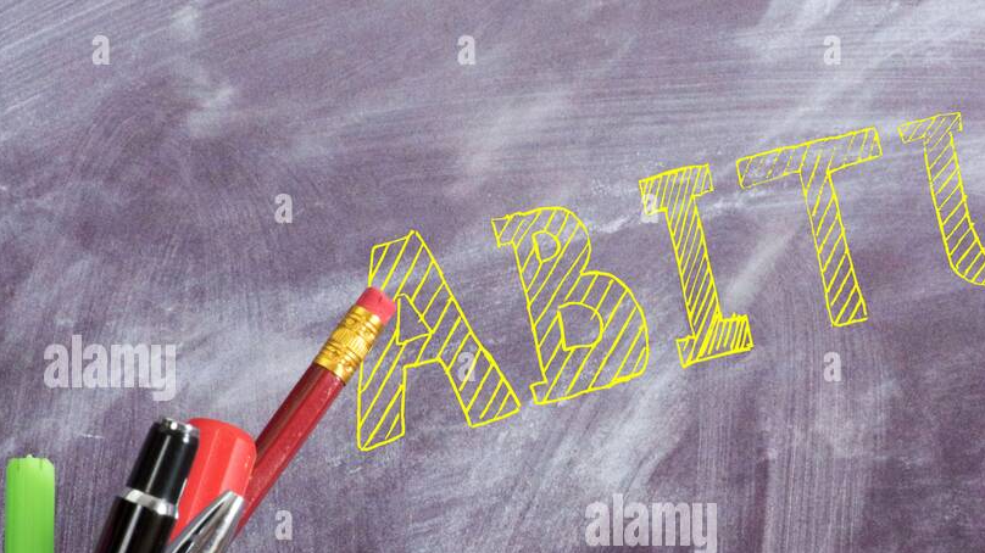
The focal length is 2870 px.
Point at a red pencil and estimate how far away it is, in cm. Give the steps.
Position in the image: (316, 391)
Endpoints: (239, 525), (382, 294)
Size in the image = √((382 − 239)² + (525 − 294)²) = 272 px
Physical size ≈ 6.7 cm
Depth = focal length × physical size ÷ size in the image = 2870 × 6.7 ÷ 272 = 70.7 cm
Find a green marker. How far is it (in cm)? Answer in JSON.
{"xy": [31, 549], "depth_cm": 67.5}
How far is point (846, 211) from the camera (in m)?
1.022
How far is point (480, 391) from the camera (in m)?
0.996
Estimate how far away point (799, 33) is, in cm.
101.4
